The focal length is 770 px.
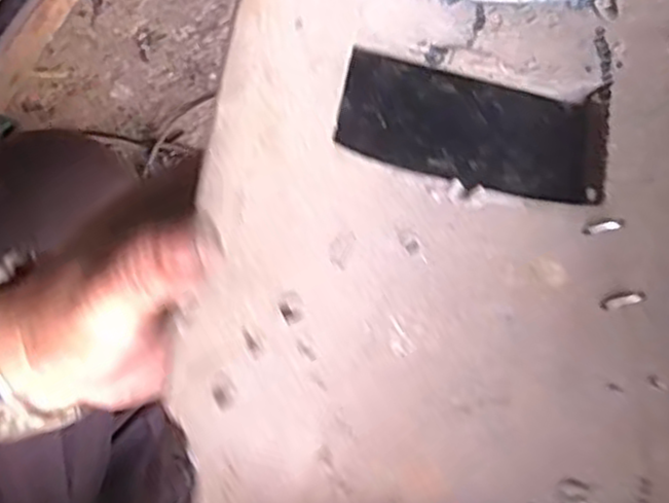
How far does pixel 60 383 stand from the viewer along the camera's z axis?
29.8 centimetres

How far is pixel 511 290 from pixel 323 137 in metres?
0.095

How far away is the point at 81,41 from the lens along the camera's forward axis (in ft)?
3.579

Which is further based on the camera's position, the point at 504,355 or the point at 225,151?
the point at 504,355

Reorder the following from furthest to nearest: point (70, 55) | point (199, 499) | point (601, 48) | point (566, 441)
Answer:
1. point (70, 55)
2. point (601, 48)
3. point (566, 441)
4. point (199, 499)

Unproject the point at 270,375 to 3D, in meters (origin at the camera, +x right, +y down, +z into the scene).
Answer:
(-0.022, 0.042, 0.273)

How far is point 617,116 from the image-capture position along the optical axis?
0.321m

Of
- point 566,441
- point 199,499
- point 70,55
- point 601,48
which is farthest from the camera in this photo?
point 70,55

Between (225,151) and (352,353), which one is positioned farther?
(352,353)

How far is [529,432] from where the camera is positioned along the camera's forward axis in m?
0.291

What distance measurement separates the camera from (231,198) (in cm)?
26.2

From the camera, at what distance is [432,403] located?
29.8cm

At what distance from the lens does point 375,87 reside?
32.6 cm

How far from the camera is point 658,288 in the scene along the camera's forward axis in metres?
0.291

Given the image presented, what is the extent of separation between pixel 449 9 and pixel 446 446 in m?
0.184

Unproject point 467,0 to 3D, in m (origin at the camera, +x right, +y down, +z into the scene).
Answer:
(0.060, -0.113, 0.339)

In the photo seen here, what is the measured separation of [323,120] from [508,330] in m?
0.107

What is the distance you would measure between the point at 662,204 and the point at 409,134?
10.1cm

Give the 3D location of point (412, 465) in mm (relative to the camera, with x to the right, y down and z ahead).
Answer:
(28, 75, 291)

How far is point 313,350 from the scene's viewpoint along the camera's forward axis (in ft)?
0.933

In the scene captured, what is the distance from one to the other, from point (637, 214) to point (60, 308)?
0.217 m

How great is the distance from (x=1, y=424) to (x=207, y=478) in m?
0.108
